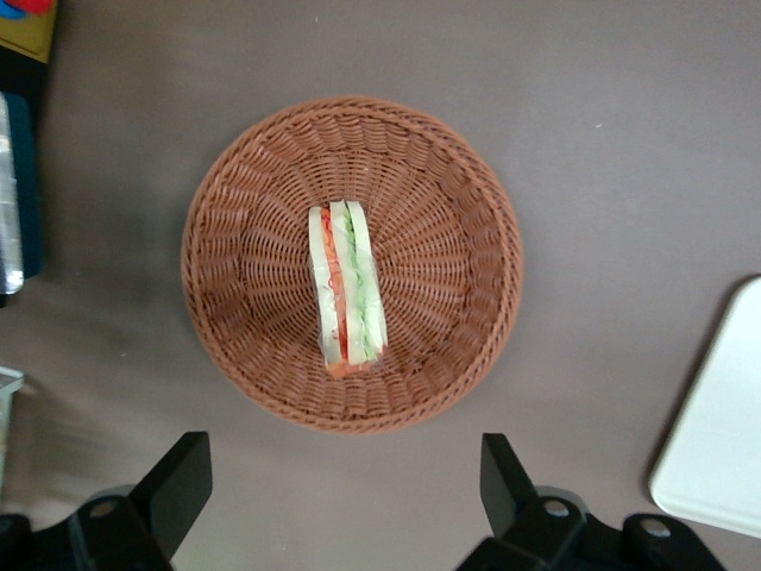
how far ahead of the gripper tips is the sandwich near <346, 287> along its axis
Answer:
20.7cm ahead.
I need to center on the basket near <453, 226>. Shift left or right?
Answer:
Pretty sure it's right.
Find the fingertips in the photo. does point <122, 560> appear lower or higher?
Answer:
Point <122, 560> is lower in the photo.
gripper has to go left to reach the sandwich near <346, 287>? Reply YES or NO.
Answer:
YES
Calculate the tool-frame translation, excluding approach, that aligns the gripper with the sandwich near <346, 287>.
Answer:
Move 1.6cm left and 2.2cm up.
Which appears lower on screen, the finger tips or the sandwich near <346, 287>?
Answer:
The finger tips are lower in the picture.
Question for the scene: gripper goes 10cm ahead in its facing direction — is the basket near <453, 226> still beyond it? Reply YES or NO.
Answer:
YES
